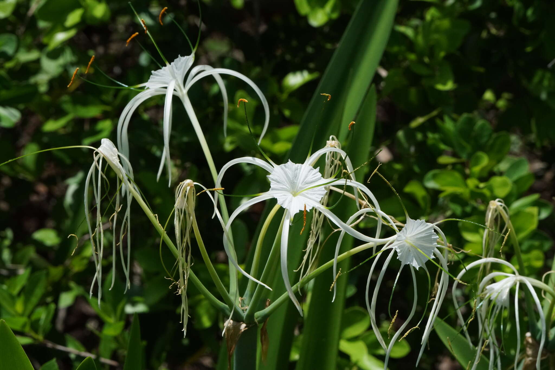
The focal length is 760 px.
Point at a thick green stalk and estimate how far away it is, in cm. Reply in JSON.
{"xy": [214, 176], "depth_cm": 62.1}
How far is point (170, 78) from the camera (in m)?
0.676
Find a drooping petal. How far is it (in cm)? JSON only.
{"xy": [167, 129], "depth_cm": 61.3}
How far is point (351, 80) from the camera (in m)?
0.814
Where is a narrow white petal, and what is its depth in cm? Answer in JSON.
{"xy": [284, 262], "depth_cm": 52.6}
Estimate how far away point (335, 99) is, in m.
0.806
